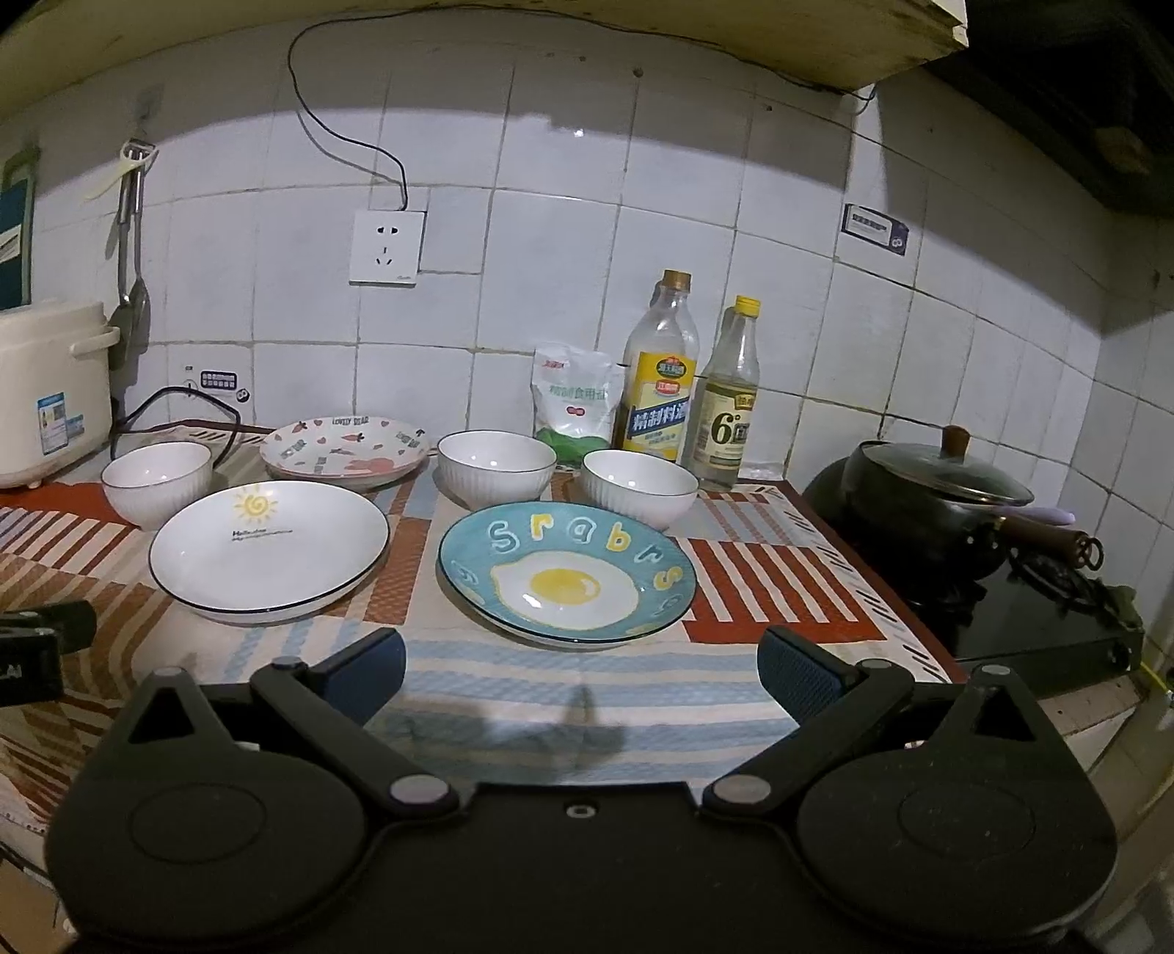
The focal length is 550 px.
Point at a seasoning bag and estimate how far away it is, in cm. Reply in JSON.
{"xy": [577, 404], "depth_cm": 66.4}
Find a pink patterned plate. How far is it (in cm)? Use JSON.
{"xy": [344, 452], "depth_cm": 61.9}
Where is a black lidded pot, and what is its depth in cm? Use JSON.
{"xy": [938, 500], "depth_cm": 51.3}
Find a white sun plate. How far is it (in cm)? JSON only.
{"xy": [268, 543], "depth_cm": 41.7}
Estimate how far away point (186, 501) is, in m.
0.40
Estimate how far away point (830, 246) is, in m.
0.63
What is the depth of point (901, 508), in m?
0.55
